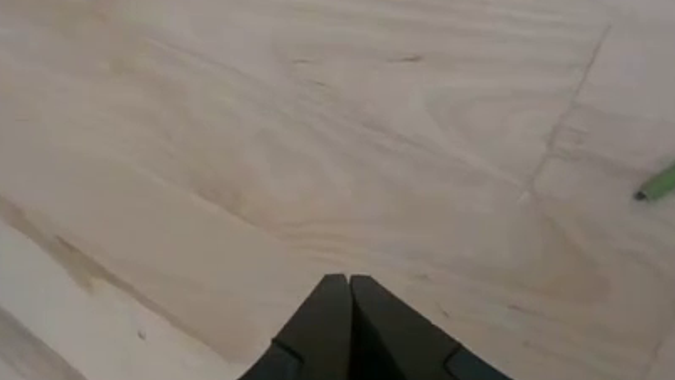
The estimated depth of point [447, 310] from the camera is 16.1 cm.
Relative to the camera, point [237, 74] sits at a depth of 19.1 cm.
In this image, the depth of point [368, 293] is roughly 9.5 cm.
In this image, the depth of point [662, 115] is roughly 14.1 cm.
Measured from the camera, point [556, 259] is 15.0 cm away.
